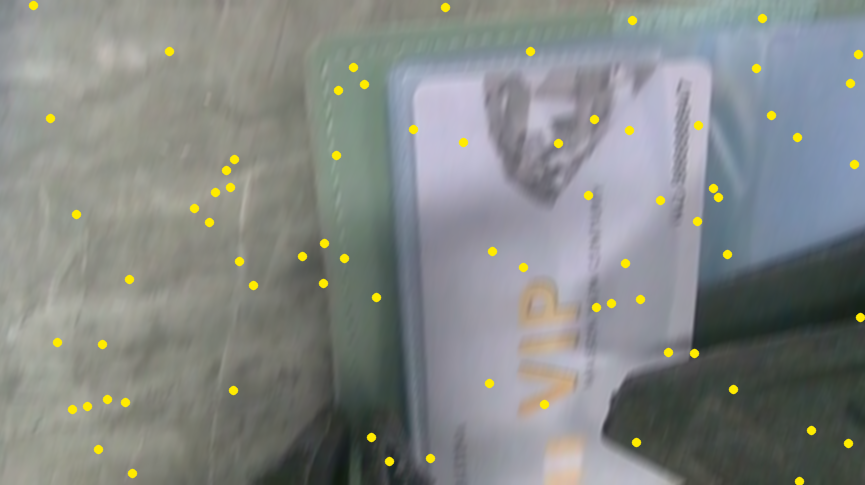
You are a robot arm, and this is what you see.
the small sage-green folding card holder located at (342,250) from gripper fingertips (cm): 3
